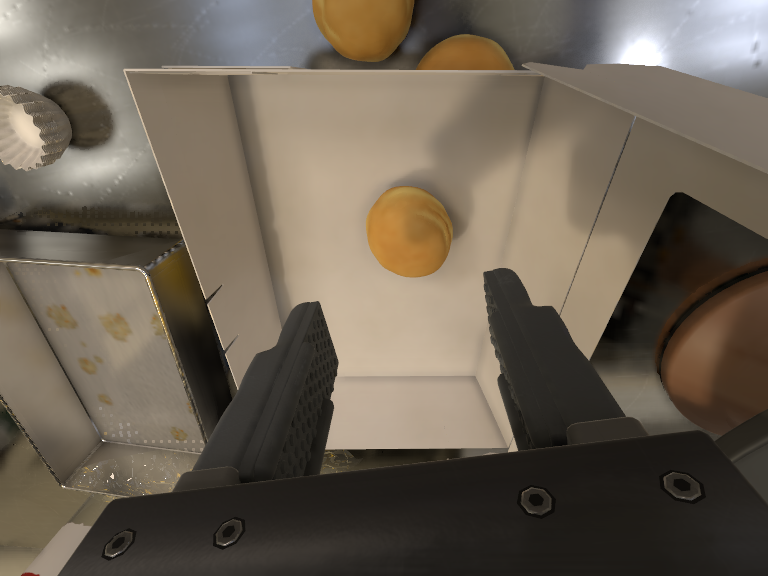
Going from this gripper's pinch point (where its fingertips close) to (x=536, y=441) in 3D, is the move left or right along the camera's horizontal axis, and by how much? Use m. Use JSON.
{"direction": "right", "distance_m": 0.020}

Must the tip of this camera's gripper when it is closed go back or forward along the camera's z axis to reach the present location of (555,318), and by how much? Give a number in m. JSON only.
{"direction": "back", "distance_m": 0.045}

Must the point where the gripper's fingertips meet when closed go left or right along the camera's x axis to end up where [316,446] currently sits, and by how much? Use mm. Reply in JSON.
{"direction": "left", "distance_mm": 27}

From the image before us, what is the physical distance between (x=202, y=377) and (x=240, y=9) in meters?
0.245

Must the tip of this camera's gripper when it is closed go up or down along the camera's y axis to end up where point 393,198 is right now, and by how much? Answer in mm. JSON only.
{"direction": "up", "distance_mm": 54}

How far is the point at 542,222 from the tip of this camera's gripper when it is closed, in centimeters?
9.6

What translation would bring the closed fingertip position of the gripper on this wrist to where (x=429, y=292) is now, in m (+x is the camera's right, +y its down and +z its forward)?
(0.020, -0.009, 0.110)

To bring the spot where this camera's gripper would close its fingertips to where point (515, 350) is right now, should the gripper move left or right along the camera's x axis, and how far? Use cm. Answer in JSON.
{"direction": "right", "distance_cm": 2.3}

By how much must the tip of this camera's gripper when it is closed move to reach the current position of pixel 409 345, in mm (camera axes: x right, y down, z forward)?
(10, 29, 142)

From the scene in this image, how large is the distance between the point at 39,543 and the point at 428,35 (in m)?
0.828

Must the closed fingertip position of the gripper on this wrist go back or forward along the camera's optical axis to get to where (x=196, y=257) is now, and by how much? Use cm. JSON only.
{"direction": "forward", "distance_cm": 3.1}

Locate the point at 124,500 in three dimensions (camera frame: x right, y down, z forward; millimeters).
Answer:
(-44, 36, 71)

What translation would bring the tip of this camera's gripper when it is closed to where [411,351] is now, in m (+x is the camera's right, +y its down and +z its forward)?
(0.011, 0.034, 0.146)

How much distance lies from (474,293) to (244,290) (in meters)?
0.137

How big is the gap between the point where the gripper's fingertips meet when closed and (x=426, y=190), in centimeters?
9.1

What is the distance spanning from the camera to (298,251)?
242 mm

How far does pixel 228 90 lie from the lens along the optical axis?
0.184 m

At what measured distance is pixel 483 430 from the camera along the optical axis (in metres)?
0.293

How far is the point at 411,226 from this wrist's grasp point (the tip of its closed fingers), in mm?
59

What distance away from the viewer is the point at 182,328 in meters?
0.293
